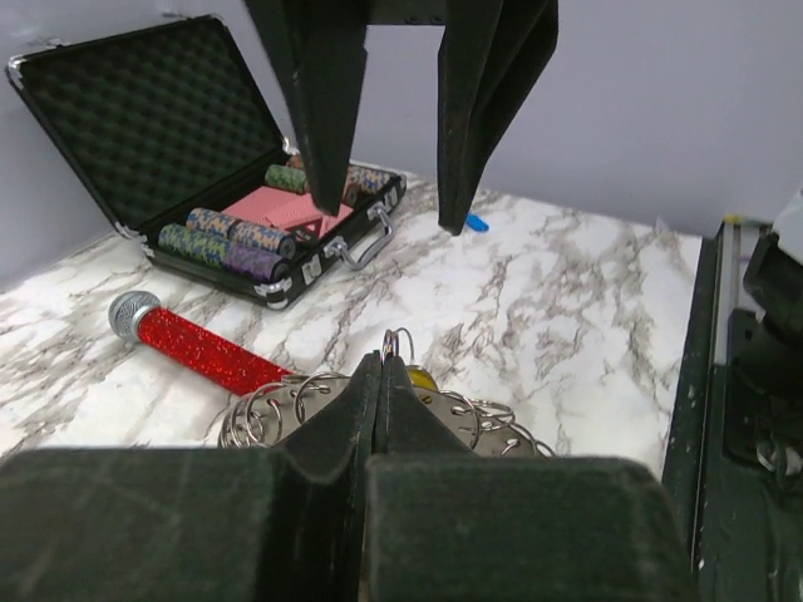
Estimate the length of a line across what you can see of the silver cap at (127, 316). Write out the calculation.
Physical size ≈ 4.8 cm
Opposite edges: (117, 334), (143, 291)
Apparent size = √((143 - 117)² + (334 - 291)²) = 50 px
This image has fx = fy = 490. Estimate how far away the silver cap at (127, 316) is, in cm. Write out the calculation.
Distance from the camera = focal length × physical size / apparent size = 490 × 4.8 / 50 = 47.0 cm
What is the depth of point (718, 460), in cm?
38.5
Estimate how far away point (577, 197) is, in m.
0.730
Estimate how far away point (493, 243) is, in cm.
62.9
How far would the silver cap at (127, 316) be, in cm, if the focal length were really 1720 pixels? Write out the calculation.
Distance from the camera = focal length × physical size / apparent size = 1720 × 4.8 / 50 = 165.1 cm
